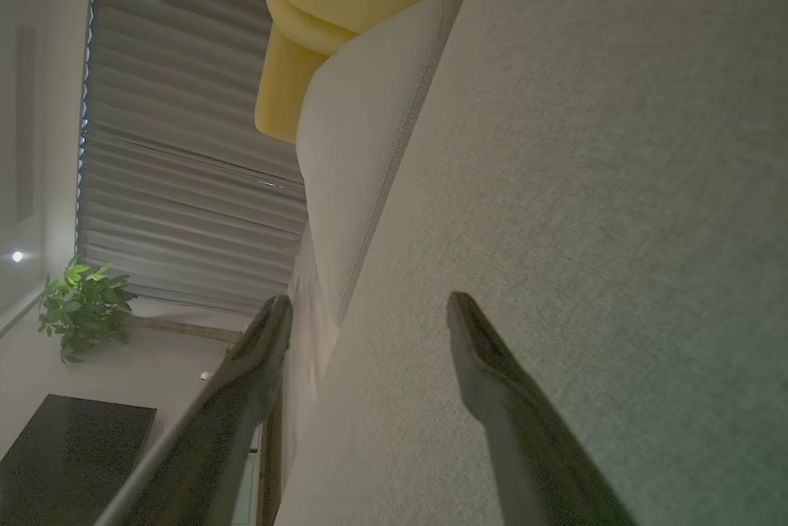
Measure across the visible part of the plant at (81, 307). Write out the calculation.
True size ≈ 69.2 cm
Endpoints: (40, 326), (125, 288)
Size in the image = √((125 - 40)² + (326 - 288)²) = 93 px
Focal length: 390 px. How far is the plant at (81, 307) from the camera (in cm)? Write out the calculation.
Distance from the camera = focal length × true size / size in the image = 390 × 69.2 / 93 = 290.2 cm
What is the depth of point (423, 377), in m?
0.223
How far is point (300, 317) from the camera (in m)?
2.871
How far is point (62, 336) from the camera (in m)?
3.064
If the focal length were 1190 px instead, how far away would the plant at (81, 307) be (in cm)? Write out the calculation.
Distance from the camera = focal length × true size / size in the image = 1190 × 69.2 / 93 = 885.5 cm
